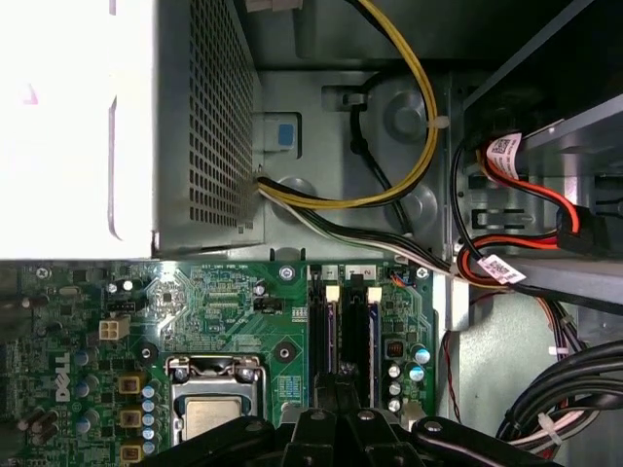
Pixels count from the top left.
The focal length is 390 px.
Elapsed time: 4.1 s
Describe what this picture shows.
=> It shows the inside of an open desktop computer case, with a green motherboard, a metal power supply box, bundled cables and a black gripper at the bottom edge.
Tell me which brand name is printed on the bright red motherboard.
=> The motherboard is green, not red, and the name printed on it is DELL.
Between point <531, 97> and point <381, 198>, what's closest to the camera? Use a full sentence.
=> In the comparison between point <531, 97> and point <381, 198>, the closer to the camera is point <531, 97>.
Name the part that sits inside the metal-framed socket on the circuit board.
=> A square processor chip sits inside the metal-framed socket.
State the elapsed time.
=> The elapsed time is 4.1 s.
